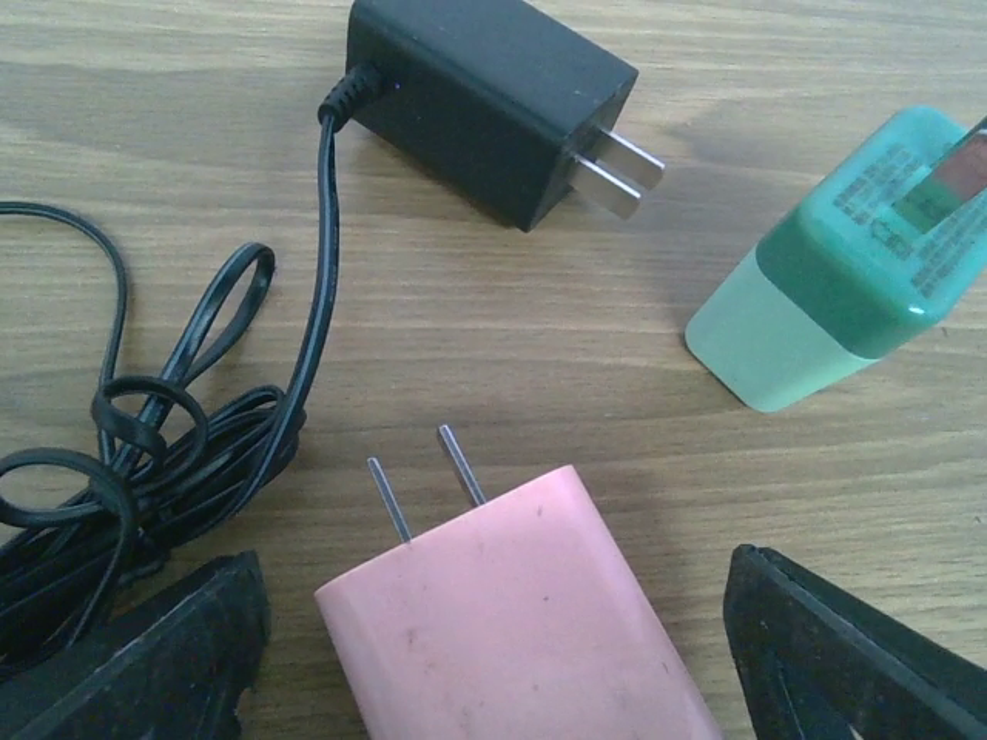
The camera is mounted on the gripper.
To keep a tool well away from the black adapter at x=501, y=100, on which side of the green cube adapter at x=869, y=262 should it wait, right or left in the image?
1: right 2: left
1
Someone named the side of the black adapter at x=501, y=100 that the green cube adapter at x=869, y=262 is on and got it right. Which side did they name, left or right?
1: right 2: left
1
